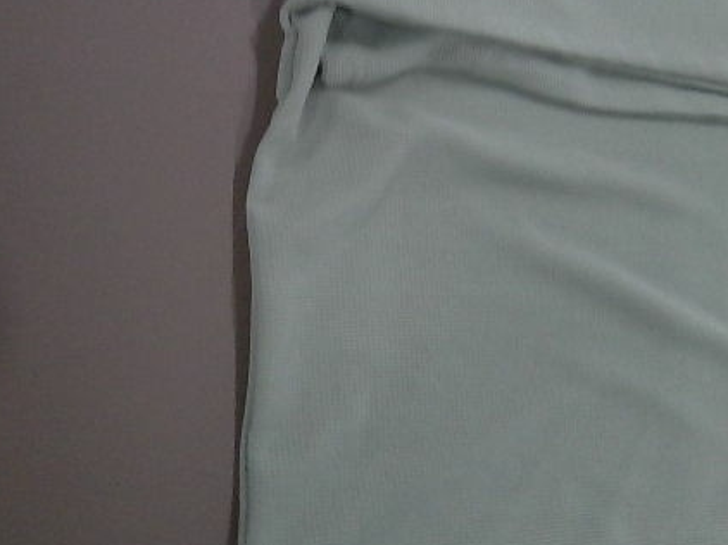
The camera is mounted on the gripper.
- Point (547, 395) — depth? No need to be exact.
- Roughly 367mm
- Point (147, 194) or point (625, 119), which one's closer?
- Point (147, 194)
- Which is nearest the camera out of point (80, 418) and point (673, 304)?
- Point (80, 418)
- Point (252, 16): less than 800mm from camera?
- Yes
- Give the depth of point (709, 104) relative to the camera. No need to be exact.
- Roughly 438mm
- How far are point (709, 104) and point (147, 194) from each other? No need to be exact.
- Roughly 306mm
- Please determine how far apart point (625, 119) and point (673, 304) are. No need to be exact.
- Roughly 96mm
